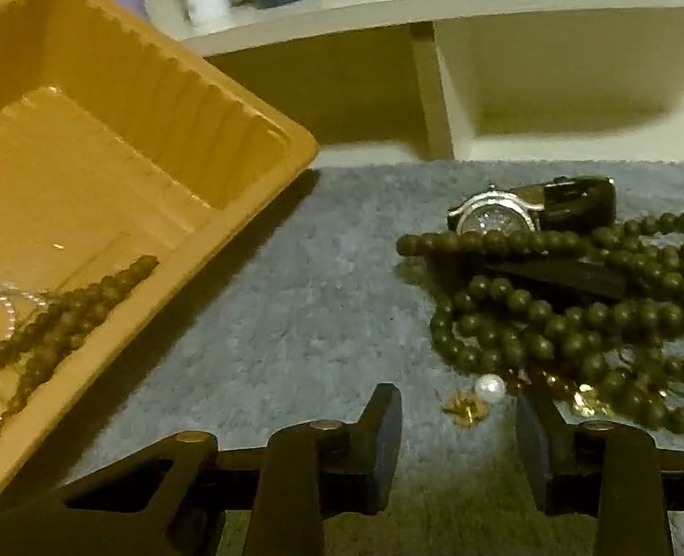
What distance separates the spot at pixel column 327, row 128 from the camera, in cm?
42.0 centimeters
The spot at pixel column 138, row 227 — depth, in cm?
32.1 centimeters
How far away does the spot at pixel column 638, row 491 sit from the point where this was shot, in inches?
2.7 inches
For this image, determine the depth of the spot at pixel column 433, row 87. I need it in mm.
296 millimeters
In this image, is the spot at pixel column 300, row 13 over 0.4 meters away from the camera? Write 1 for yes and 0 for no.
0
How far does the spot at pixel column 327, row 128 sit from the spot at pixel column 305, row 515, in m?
0.375 meters
